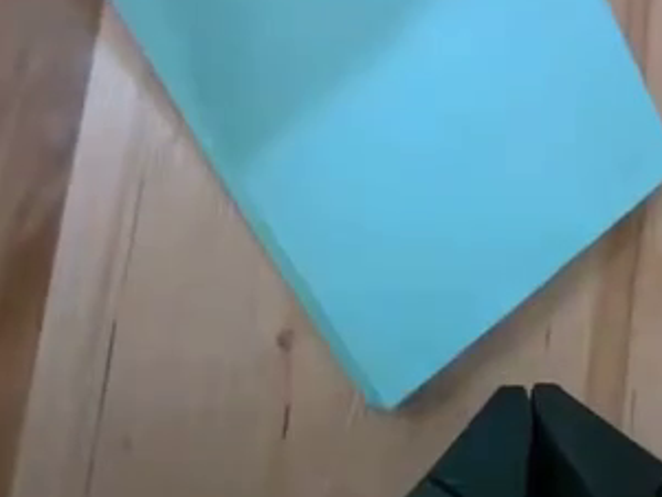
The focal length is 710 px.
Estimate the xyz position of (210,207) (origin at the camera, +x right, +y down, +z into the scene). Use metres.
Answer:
(-0.017, -0.006, 0.109)

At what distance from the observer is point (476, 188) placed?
0.119 meters

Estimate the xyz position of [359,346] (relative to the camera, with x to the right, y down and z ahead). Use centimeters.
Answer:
(0.5, 1.5, 11.0)

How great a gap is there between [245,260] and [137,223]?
1.5cm

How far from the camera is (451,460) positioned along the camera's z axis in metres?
0.075

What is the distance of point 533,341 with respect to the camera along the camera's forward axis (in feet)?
0.417

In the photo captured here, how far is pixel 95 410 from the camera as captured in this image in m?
0.101

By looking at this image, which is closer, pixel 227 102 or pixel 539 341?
pixel 227 102

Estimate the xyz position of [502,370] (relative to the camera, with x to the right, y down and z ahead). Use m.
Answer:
(0.031, 0.022, 0.124)

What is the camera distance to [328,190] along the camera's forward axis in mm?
109

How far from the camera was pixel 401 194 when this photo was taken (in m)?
0.114

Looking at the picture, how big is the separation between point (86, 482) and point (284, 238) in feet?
0.137

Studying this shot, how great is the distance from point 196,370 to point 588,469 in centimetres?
5.8

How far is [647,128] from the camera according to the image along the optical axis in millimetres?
134

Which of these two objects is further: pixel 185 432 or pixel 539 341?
pixel 539 341

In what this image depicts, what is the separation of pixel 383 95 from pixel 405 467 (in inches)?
2.37

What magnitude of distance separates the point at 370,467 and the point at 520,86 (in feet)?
0.230

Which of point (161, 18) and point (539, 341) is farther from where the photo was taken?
point (539, 341)

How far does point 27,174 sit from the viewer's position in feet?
0.332

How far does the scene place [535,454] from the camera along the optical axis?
0.261 ft

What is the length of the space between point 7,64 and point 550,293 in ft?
0.300
